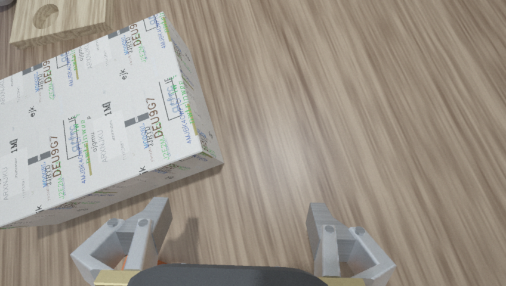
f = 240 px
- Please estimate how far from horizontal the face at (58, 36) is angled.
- 89°.
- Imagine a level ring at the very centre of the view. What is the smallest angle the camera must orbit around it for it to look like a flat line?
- 74°.
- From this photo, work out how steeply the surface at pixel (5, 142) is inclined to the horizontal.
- 0°.
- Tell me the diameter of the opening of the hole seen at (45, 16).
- 33 mm.
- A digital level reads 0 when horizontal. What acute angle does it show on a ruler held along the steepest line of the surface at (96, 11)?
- 0°.
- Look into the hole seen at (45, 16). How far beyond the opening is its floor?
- 11 mm.
